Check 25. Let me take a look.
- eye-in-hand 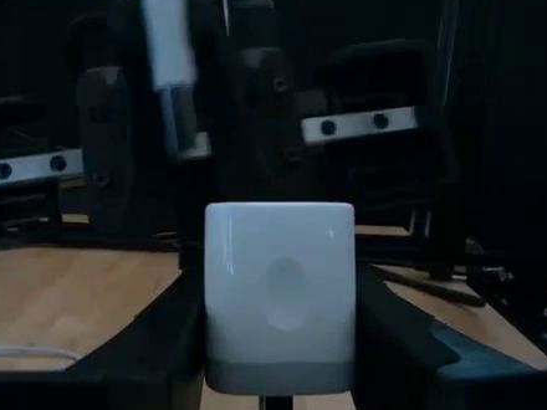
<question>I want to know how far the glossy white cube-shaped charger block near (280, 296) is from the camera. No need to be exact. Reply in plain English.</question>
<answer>The glossy white cube-shaped charger block near (280, 296) is at a depth of 8 cm.</answer>
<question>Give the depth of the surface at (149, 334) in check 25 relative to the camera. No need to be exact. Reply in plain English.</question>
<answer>The depth of the surface at (149, 334) in check 25 is 7 cm.</answer>
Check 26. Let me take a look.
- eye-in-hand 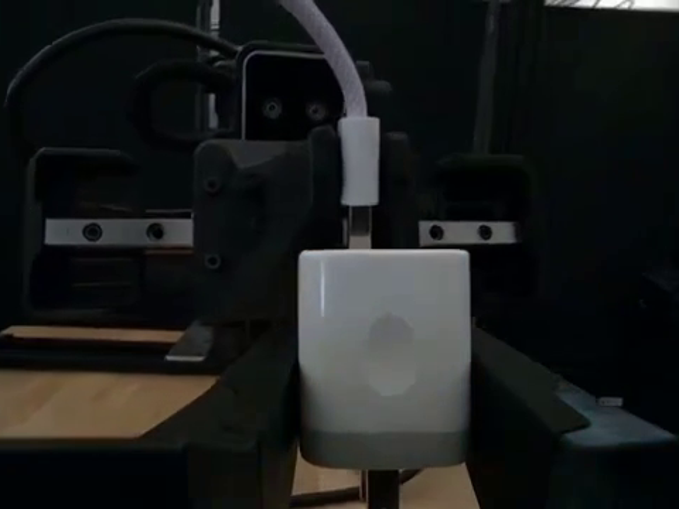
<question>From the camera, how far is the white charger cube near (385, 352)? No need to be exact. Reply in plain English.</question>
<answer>The distance from the camera to the white charger cube near (385, 352) is 8 cm.</answer>
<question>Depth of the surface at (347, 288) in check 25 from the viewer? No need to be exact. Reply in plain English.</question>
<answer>Measured from the camera, the surface at (347, 288) in check 25 is 9 cm away.</answer>
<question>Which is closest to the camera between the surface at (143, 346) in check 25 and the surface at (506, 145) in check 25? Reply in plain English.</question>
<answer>Of the surface at (143, 346) in check 25 and the surface at (506, 145) in check 25, nearest the camera position is the surface at (143, 346) in check 25.</answer>
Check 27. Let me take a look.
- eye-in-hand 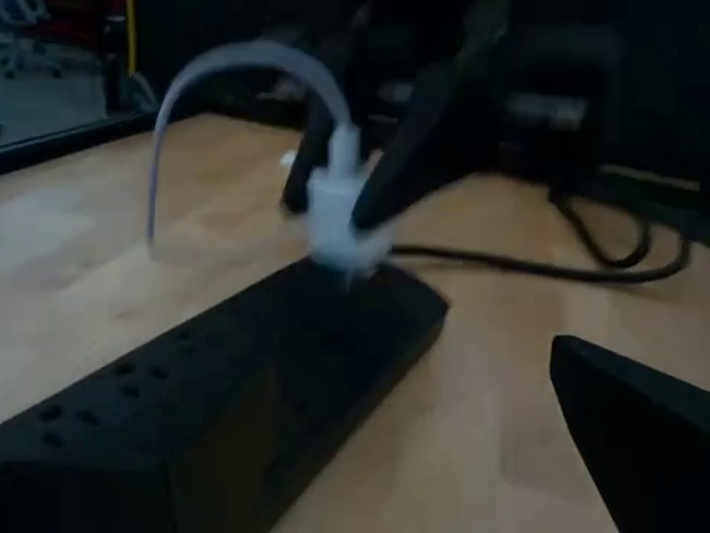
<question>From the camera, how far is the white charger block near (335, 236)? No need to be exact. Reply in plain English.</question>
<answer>The camera sees the white charger block near (335, 236) at a depth of 20 cm.</answer>
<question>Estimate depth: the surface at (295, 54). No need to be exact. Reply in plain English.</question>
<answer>The depth of the surface at (295, 54) is 22 cm.</answer>
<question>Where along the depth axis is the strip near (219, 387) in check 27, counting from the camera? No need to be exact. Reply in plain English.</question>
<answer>The range from the camera to the strip near (219, 387) in check 27 is 8 cm.</answer>
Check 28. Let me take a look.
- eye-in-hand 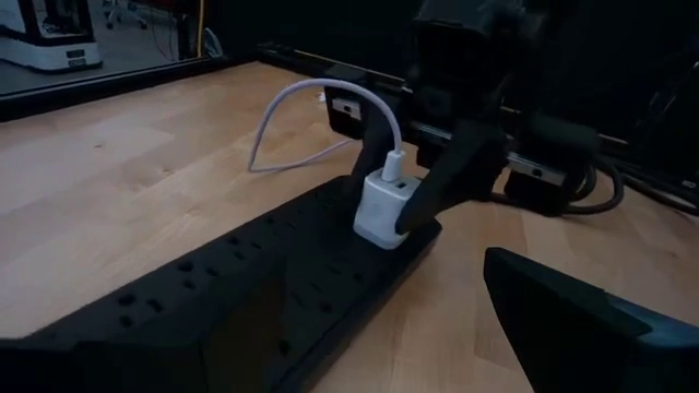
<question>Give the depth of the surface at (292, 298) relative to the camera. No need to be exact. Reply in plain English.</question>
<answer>The surface at (292, 298) sits 18 cm from the camera.</answer>
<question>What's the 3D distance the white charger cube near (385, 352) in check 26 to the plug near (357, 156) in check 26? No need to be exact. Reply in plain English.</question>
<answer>Between the white charger cube near (385, 352) in check 26 and the plug near (357, 156) in check 26, the distance is 4 cm.</answer>
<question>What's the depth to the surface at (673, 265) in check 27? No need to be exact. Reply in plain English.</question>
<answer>The estimated depth of the surface at (673, 265) in check 27 from the camera is 39 cm.</answer>
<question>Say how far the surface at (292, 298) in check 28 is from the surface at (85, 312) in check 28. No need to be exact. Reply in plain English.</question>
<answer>A straight line from the surface at (292, 298) in check 28 to the surface at (85, 312) in check 28 would be 9 cm long.</answer>
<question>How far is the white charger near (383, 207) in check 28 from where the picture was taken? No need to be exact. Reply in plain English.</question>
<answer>The camera depth at the white charger near (383, 207) in check 28 is 21 cm.</answer>
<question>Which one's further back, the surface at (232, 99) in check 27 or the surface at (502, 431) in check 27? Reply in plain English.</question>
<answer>Between the surface at (232, 99) in check 27 and the surface at (502, 431) in check 27, the object deeper in the scene is the surface at (232, 99) in check 27.</answer>
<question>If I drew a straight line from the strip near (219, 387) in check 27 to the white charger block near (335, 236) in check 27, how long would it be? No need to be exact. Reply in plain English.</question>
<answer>The segment joining the strip near (219, 387) in check 27 and the white charger block near (335, 236) in check 27 has a length of 13 cm.</answer>
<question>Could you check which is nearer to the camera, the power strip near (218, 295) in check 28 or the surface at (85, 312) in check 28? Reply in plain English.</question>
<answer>Checking the power strip near (218, 295) in check 28 against the surface at (85, 312) in check 28, the one with less depth is the power strip near (218, 295) in check 28.</answer>
